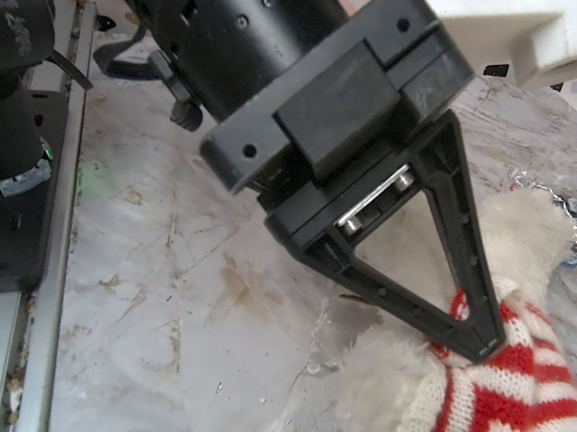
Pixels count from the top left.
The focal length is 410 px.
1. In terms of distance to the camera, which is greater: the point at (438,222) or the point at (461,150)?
the point at (438,222)
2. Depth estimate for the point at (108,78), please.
461 millimetres
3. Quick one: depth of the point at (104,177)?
358 millimetres
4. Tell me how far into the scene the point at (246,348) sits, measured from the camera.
263 millimetres
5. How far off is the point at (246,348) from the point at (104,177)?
179 millimetres
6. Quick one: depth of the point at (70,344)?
257 millimetres
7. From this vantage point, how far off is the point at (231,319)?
277 millimetres
